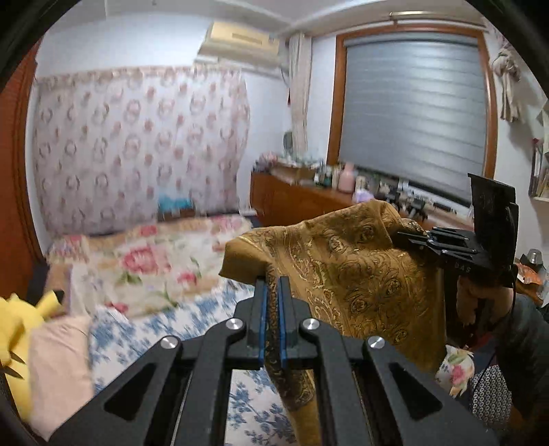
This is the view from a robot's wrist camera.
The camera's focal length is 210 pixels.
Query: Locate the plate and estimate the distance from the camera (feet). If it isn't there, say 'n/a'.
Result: n/a
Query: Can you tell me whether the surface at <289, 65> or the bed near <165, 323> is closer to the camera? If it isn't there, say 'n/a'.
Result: the bed near <165, 323>
